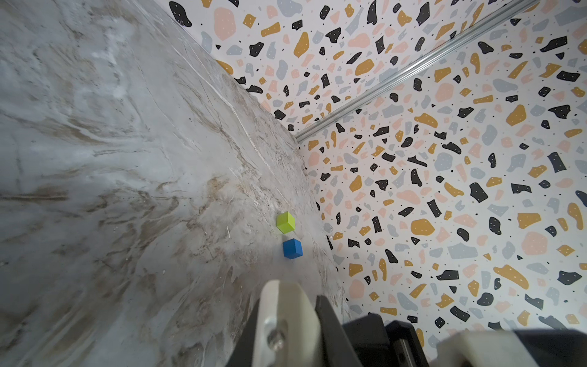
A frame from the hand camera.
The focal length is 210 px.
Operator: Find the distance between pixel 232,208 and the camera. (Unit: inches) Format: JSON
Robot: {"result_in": 13.6}
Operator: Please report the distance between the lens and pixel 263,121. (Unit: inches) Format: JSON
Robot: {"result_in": 24.1}
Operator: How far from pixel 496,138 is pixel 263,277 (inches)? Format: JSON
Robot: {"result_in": 31.5}
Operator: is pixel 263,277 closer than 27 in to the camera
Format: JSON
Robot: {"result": true}
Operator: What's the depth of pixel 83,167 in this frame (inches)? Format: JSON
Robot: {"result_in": 7.3}
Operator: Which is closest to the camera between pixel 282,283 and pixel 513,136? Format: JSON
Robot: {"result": "pixel 282,283"}
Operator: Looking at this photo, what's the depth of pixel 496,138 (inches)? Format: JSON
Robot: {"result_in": 25.1}
